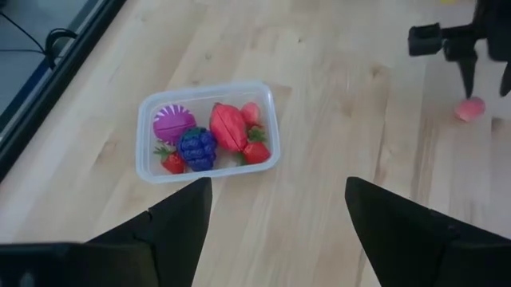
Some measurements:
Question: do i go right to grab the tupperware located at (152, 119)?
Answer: nope

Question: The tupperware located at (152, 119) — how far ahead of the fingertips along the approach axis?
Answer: Looking down the gripper's axis, the fingertips are behind the tupperware located at (152, 119) by 0.233 m.

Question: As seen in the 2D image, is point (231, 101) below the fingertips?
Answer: Nope.

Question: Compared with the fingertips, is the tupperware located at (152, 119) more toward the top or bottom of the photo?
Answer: The tupperware located at (152, 119) is closer to the top edge than the fingertips.

